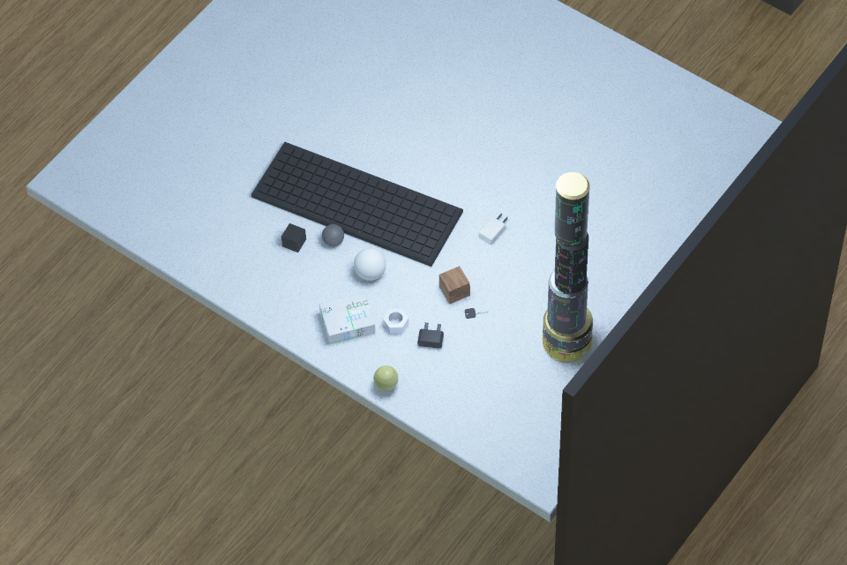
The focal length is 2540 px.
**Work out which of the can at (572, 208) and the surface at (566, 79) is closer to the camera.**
The can at (572, 208)

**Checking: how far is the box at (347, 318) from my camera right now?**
438 centimetres

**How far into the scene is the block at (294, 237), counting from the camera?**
448 centimetres

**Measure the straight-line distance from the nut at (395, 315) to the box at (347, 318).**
9 centimetres

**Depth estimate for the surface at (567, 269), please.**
414 centimetres

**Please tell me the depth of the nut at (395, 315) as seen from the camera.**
441 centimetres

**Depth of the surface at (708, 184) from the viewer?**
456 centimetres

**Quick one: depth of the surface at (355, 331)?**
438 centimetres

